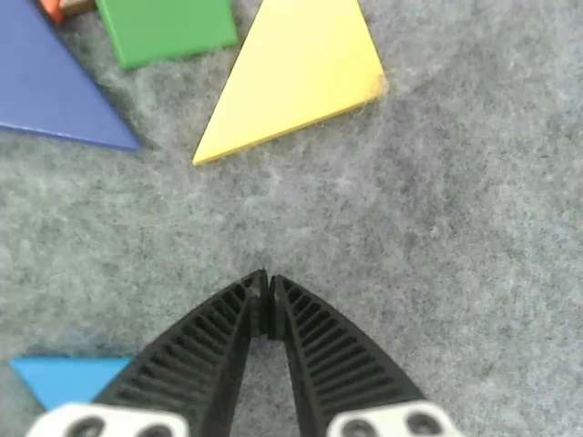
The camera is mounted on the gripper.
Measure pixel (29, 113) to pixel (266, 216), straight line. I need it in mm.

72 mm

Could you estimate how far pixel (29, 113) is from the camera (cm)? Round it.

11 cm

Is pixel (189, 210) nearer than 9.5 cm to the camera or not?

No

